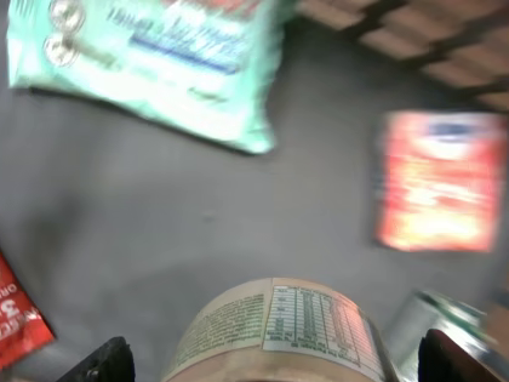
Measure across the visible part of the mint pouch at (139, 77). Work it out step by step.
Real size ≈ 12.4 cm
Edges: (9, 77), (274, 77)
Apparent size = 274 - 9 = 265 px
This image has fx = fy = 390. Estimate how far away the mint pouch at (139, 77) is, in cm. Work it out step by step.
Depth = focal length · real size / apparent size = 390 · 12.4 / 265 = 18.2 cm
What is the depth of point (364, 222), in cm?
23.0
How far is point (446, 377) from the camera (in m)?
0.072
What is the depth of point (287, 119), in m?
0.214
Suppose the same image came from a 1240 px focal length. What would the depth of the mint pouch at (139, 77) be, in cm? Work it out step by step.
Depth = focal length · real size / apparent size = 1240 · 12.4 / 265 = 58.0 cm
